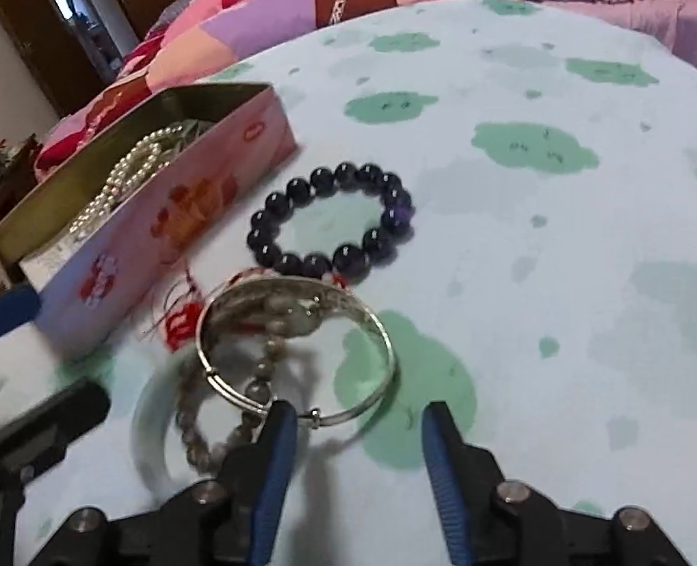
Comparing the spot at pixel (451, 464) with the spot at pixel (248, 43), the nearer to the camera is the spot at pixel (451, 464).
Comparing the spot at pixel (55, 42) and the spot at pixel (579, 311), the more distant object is the spot at pixel (55, 42).
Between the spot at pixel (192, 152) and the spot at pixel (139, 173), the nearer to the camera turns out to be the spot at pixel (192, 152).
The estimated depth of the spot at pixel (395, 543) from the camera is 0.105 m.
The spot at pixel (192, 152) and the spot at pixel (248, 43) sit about 0.712 m from each other.
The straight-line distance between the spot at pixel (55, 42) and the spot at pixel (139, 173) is 3.877 m.
